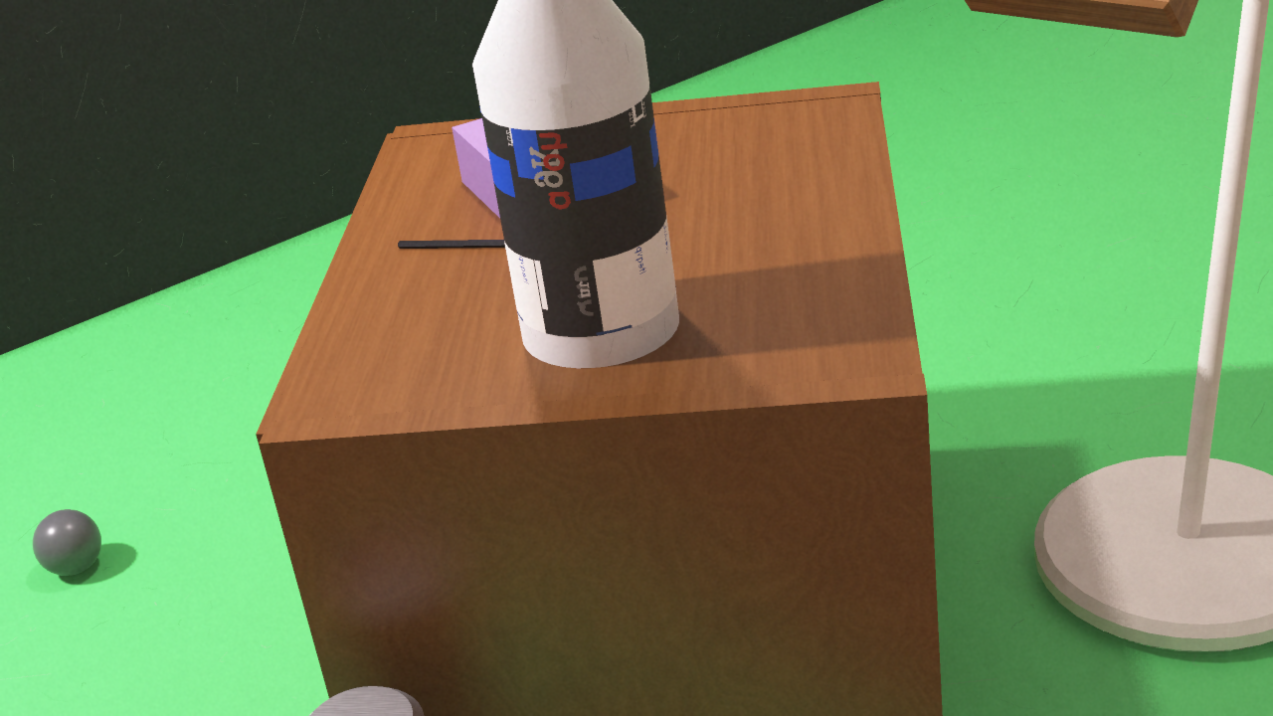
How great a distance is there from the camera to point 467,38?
4.850ft

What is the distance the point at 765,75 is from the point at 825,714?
0.945m

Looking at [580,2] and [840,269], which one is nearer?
[580,2]

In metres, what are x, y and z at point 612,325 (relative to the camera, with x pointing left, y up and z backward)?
(0.010, 0.013, -0.724)

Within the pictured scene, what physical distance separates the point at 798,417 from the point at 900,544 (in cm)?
7.5

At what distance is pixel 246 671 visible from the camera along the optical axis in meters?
0.973

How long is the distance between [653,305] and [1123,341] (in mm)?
523

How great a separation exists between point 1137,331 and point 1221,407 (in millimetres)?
102

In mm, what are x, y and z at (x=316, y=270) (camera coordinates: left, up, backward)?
(250, 68, -1388)

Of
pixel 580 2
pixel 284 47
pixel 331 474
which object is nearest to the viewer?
pixel 580 2

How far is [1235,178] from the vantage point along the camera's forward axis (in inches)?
34.24

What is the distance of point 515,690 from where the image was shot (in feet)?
2.538

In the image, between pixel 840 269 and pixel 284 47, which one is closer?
pixel 840 269

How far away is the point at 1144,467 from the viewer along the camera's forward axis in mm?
1002

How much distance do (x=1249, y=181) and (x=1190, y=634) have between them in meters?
0.546

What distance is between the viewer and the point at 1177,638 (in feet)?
2.905

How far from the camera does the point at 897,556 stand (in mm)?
724

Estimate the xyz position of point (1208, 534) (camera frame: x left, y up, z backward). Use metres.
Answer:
(-0.304, -0.094, -0.944)

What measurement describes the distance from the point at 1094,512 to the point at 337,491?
17.67 inches

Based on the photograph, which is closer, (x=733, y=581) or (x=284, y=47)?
(x=733, y=581)

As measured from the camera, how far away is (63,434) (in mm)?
1220

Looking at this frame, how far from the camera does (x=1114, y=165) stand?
1.374m

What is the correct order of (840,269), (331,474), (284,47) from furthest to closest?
(284,47) > (840,269) > (331,474)
